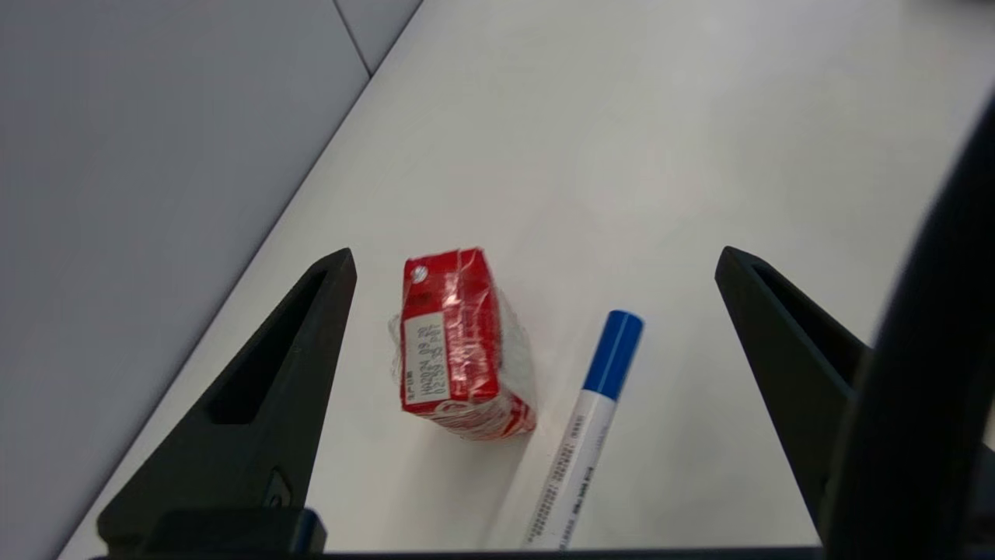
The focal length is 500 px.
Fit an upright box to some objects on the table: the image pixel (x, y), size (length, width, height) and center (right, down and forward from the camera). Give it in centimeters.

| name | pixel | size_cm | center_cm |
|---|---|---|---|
| red milk carton | [462, 348] | [5.2, 3.5, 8.7] | [-0.5, 3.2, 19.1] |
| blue whiteboard marker | [552, 525] | [10.1, 1.7, 1.5] | [3.8, 6.2, 21.1] |

